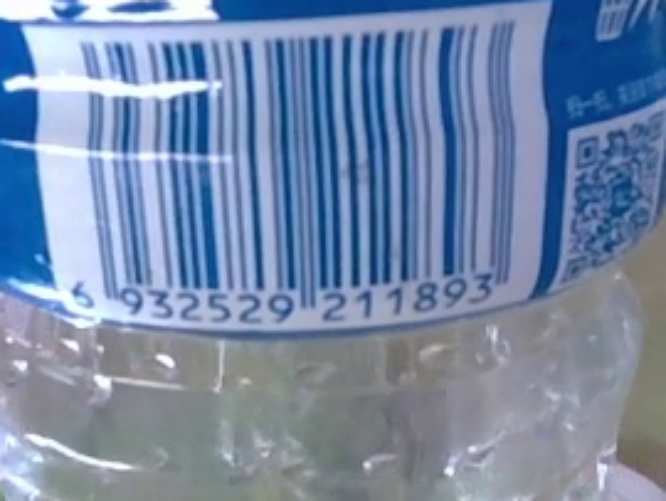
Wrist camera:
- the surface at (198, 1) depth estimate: 0.066 meters.
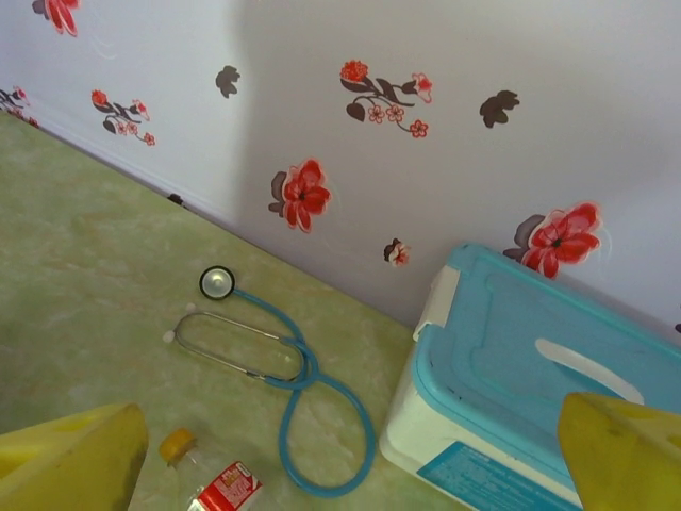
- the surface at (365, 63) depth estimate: 0.462 meters.
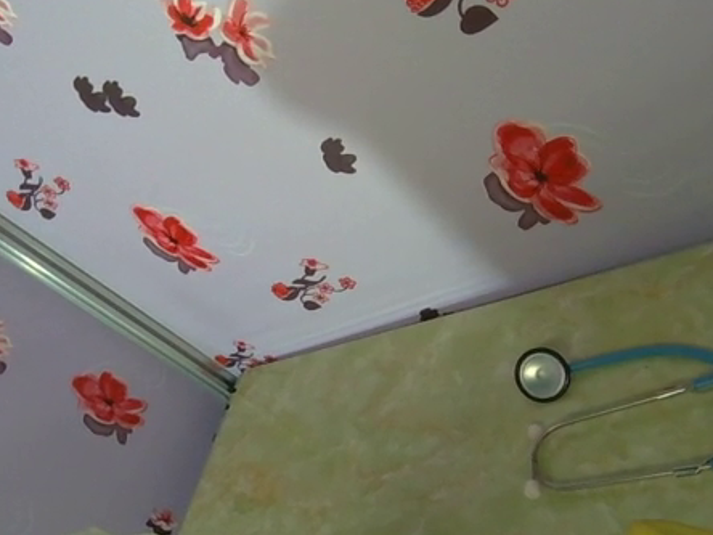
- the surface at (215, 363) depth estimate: 0.958 meters.
